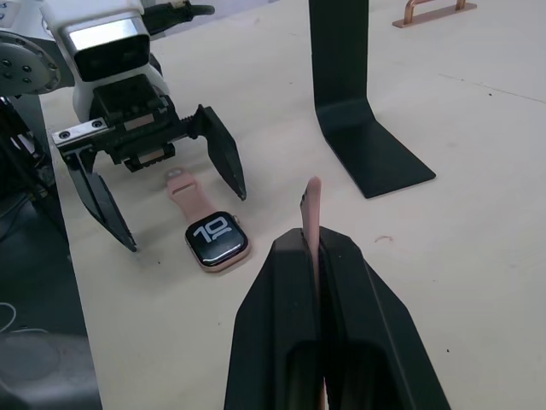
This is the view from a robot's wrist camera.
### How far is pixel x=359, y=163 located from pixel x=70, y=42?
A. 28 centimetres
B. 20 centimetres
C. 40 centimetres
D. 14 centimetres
B.

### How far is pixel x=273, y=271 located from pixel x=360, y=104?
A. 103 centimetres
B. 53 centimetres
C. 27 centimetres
C.

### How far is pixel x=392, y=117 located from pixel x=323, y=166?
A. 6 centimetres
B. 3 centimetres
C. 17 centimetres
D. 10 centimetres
D.

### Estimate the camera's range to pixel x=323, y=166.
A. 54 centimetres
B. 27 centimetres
B.

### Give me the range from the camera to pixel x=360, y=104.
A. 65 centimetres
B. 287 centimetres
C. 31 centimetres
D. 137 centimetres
C.

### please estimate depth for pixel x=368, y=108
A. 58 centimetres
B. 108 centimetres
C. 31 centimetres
C.

